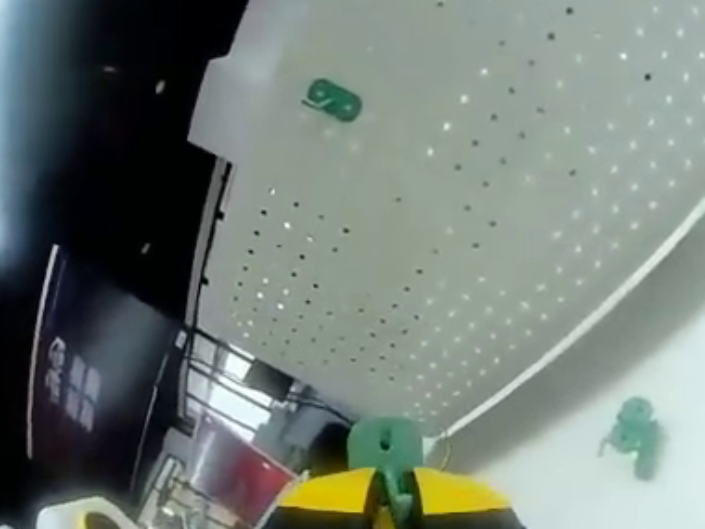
**Compared with the surface at [195, 253], is the surface at [657, 420] closer to the camera? (Y/N)**
Y

**Please report the distance between the lens and the pegboard at [551, 106]. (in cm) Leave out the unit.**
24.6

**Is the surface at [563, 470] out past 40 centimeters from the camera? (Y/N)**
N

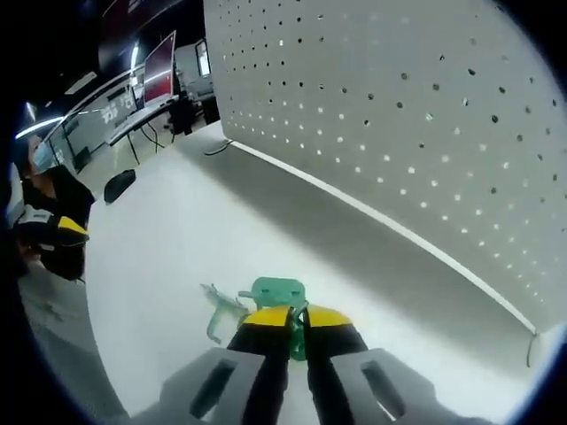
**Compared with the surface at [229, 165], is the green hooks at [266, 297] closer to the camera? (Y/N)**
Y

**Please report the distance between the lens and the surface at [291, 198]. (in cm) Leave out the unit.**
22.9

**Is the surface at [233, 279] out past 12 centimeters from the camera? (Y/N)**
Y

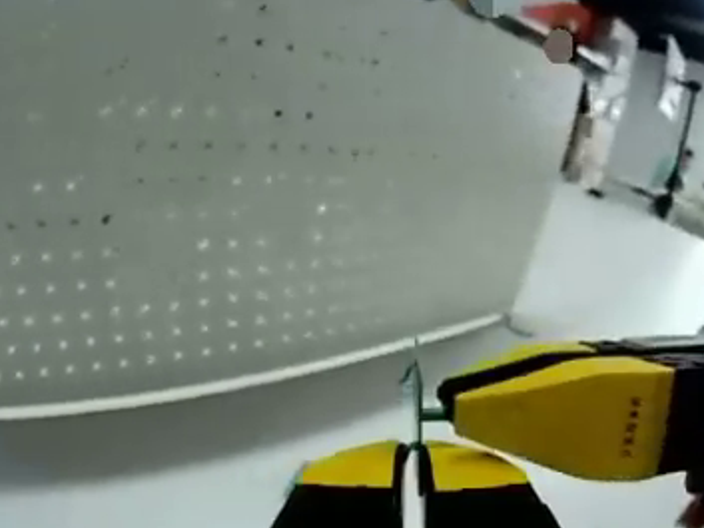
**Compared with the pegboard at [220, 194], is the surface at [597, 126] closer to the camera? (Y/N)**
N

**Please report the distance between the lens and the surface at [158, 200]. (in cm) Leave out the unit.**
28.6

**Is the surface at [326, 98] out past 16 centimeters from the camera? (Y/N)**
Y

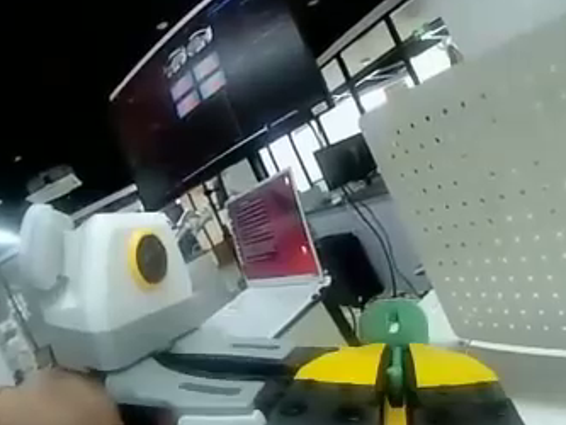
**Compared with the surface at [240, 215], is the surface at [94, 237] closer to the camera? (Y/N)**
Y

**Please report the distance between the lens and the surface at [305, 109]. (in cm) Leave out the unit.**
62.1

**Is the surface at [333, 72] out past 300 centimeters from the camera? (Y/N)**
Y

